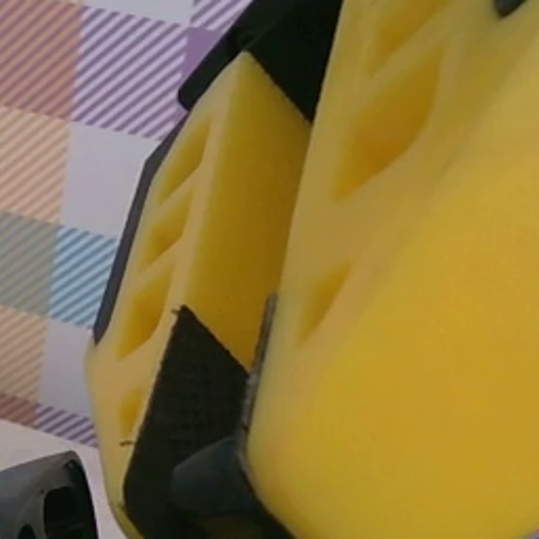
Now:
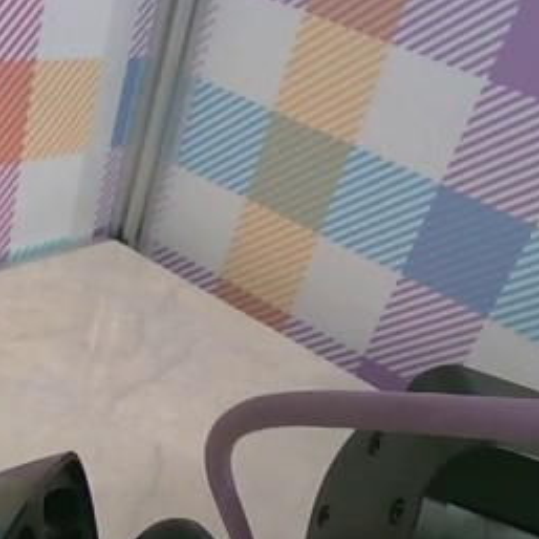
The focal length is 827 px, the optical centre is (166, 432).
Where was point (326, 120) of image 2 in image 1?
[25, 204]
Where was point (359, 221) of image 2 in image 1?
[84, 297]
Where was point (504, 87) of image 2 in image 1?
hidden
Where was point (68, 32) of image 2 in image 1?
out of view
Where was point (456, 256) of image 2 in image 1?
hidden
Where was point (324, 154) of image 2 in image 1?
[31, 237]
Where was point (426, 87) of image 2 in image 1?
[115, 157]
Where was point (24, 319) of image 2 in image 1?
out of view
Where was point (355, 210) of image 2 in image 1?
[77, 288]
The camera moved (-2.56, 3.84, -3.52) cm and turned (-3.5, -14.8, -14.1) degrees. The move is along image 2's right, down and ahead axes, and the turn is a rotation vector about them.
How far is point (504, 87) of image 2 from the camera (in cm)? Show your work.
In image 1: hidden, so can't triangulate
Depth by eye ≈ 65.7 cm
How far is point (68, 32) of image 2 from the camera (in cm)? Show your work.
In image 1: out of view, so can't triangulate
Depth by eye ≈ 70.1 cm
